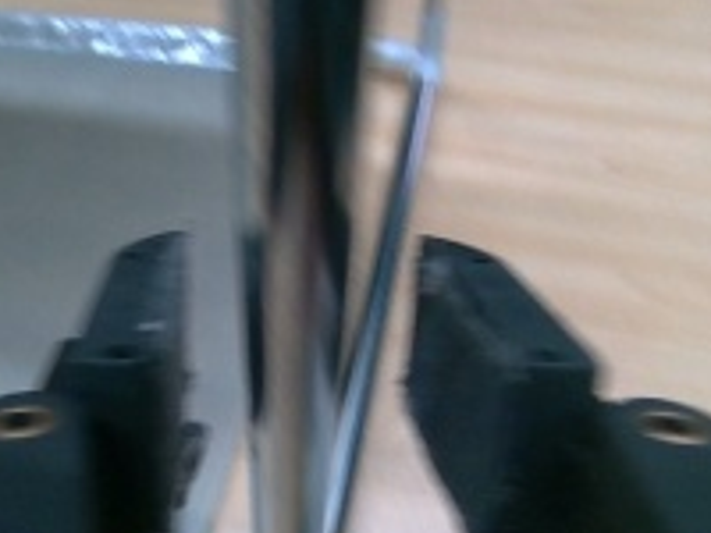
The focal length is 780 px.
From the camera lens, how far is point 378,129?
0.316m

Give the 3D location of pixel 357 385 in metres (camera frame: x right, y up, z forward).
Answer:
(0.000, -0.033, 0.220)

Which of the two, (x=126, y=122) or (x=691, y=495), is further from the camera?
(x=126, y=122)

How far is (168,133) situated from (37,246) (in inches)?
3.10

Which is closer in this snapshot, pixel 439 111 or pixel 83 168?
pixel 83 168

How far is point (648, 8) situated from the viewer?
405 millimetres

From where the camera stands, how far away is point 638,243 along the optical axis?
0.275 meters

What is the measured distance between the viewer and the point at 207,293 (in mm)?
242

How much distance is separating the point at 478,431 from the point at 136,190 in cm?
22.1

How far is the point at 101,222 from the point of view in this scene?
264 millimetres

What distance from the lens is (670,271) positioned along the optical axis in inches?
10.44

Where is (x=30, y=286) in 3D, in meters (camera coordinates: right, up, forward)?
(-0.106, -0.006, 0.239)

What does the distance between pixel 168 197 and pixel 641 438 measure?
229 mm

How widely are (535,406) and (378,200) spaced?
206mm

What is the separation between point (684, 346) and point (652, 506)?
0.191 m

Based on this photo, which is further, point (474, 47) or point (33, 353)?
point (474, 47)

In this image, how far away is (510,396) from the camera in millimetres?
78

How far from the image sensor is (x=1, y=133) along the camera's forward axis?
11.78 inches

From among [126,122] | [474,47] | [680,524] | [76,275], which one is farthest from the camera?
[474,47]

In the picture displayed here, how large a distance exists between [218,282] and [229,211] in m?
0.036

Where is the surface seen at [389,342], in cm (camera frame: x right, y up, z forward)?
(0.9, -2.3, 23.4)

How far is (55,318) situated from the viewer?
9.06 inches

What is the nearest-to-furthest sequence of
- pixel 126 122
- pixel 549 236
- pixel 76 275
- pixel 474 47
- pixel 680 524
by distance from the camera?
pixel 680 524
pixel 76 275
pixel 549 236
pixel 126 122
pixel 474 47
